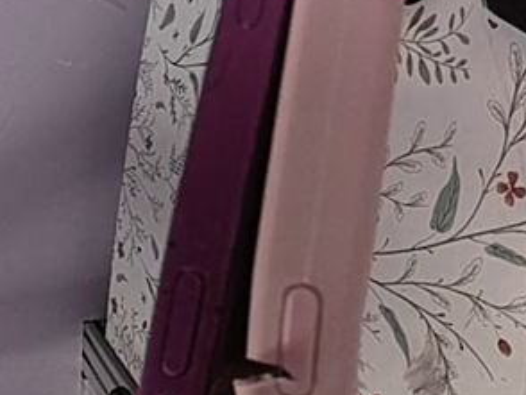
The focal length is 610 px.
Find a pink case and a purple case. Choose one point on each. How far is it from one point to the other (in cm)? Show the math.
Pink case: at (339, 81), depth ≈ 6.2 cm
Purple case: at (203, 290), depth ≈ 6.2 cm
Offset across the image ≈ 2.6 cm
Depth offset = 6.2 - 6.2 = 0.0 cm
Straight-line distance = √(offset across the image² + depth offset²) = √(2.6² + 0.0²) = 2.6 cm
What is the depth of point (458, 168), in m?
0.271
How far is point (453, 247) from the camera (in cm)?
27.0
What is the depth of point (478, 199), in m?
0.261
